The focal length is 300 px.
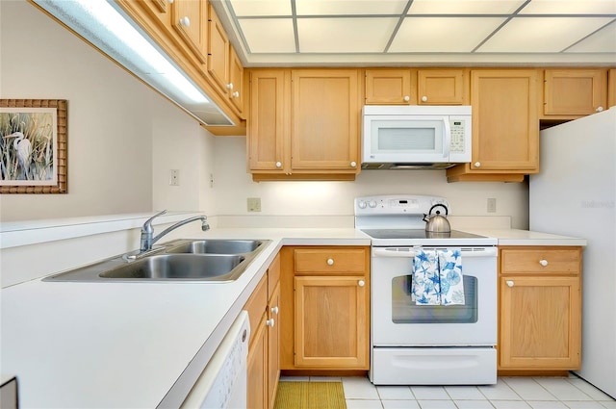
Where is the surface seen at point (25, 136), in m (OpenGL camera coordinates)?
(-2.21, 0.53, -2.32)

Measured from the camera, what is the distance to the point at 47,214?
2383 millimetres

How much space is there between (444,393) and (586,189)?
152 cm

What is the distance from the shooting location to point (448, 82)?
7.06ft

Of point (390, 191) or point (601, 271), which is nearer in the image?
point (601, 271)

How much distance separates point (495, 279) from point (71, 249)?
2.12 metres

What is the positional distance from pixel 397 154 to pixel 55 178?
262 cm

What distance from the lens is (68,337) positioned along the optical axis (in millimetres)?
509

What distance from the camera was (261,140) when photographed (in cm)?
215

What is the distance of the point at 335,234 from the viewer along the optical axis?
2037 mm

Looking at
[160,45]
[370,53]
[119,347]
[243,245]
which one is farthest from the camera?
[370,53]

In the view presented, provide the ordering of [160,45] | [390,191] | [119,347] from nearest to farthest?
[119,347] → [160,45] → [390,191]

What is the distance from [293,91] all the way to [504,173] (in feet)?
5.47

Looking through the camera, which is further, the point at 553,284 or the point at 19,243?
the point at 553,284

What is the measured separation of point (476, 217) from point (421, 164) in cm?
70

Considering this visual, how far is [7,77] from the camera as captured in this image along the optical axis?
2.30m

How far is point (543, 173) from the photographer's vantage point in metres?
2.17

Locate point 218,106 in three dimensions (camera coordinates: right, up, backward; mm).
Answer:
(-506, 558, -1687)

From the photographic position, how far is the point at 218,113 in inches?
72.0

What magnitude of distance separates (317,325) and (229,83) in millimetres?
1554

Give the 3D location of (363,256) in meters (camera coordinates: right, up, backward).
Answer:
(0.34, -0.32, -1.83)

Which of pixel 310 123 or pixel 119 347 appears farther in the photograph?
pixel 310 123

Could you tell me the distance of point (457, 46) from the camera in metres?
1.97
